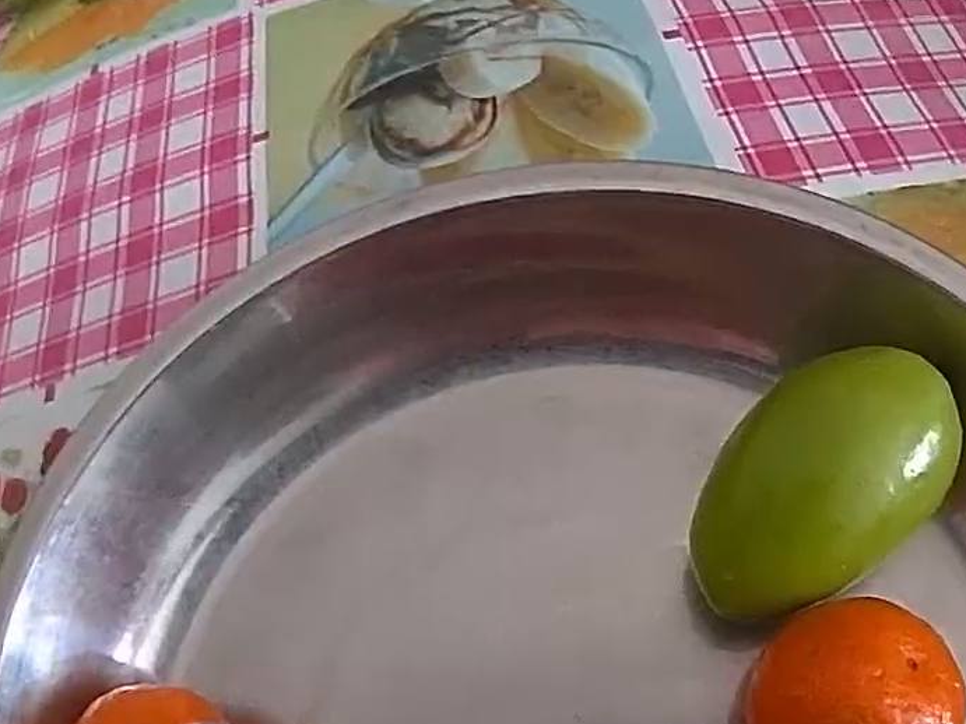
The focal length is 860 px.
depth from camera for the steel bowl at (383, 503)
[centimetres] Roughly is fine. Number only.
18

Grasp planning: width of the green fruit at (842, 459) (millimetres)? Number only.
35

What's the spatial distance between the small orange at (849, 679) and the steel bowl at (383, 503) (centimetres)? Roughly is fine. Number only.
10

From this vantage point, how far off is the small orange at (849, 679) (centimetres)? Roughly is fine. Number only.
13

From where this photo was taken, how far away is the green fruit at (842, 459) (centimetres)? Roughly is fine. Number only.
14

